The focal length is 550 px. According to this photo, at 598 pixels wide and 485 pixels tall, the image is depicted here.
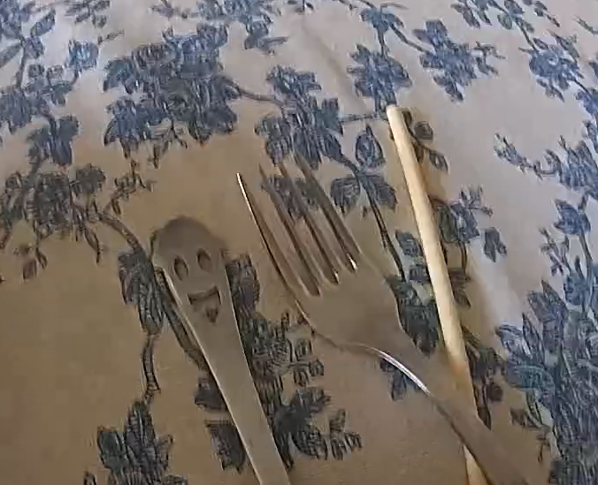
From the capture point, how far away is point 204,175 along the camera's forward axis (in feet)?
0.560

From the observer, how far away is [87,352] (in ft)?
0.446

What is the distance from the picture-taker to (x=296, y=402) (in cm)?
13.6

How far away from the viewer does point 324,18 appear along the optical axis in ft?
0.742

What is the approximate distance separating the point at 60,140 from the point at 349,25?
129 mm

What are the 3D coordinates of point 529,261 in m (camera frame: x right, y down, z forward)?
(0.077, 0.003, 0.173)

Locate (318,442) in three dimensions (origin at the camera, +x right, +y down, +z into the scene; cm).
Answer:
(0.5, 5.0, 13.1)

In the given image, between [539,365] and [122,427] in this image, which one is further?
[539,365]

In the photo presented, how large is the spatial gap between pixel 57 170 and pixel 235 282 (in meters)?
0.072

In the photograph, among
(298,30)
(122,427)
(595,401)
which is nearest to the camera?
(122,427)

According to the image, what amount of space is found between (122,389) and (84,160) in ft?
0.263

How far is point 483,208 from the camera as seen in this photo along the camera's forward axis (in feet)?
0.592

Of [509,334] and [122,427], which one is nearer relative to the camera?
[122,427]

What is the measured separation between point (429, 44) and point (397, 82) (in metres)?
0.037

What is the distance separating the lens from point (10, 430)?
12.2cm

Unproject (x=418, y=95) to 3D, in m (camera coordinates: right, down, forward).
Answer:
(0.046, -0.060, 0.207)

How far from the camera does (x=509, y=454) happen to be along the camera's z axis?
13.7 cm

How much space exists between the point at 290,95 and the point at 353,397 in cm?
11.2

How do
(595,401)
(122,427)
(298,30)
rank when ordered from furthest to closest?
(298,30) > (595,401) > (122,427)

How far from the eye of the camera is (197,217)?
0.531 feet

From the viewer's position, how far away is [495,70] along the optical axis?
22.8cm

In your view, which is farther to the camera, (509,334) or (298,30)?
(298,30)
